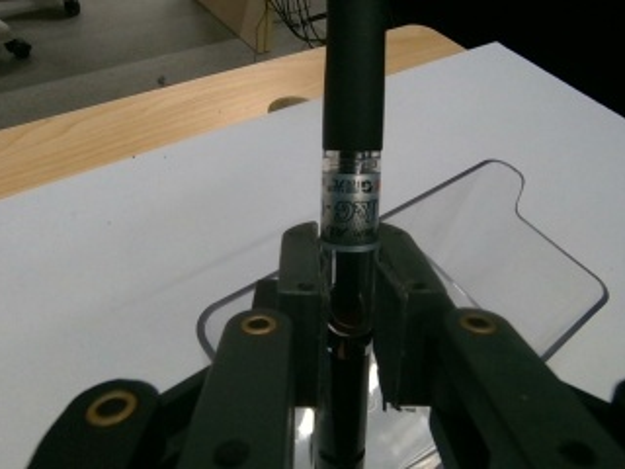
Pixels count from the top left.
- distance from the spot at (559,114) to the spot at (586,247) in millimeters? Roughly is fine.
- It's about 160 millimetres.
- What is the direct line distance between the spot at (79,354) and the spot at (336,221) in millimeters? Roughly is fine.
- Looks like 168 millimetres.
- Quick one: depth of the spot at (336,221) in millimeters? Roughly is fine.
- Around 87 millimetres.
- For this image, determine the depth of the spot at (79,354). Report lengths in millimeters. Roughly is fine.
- I'd say 194 millimetres.
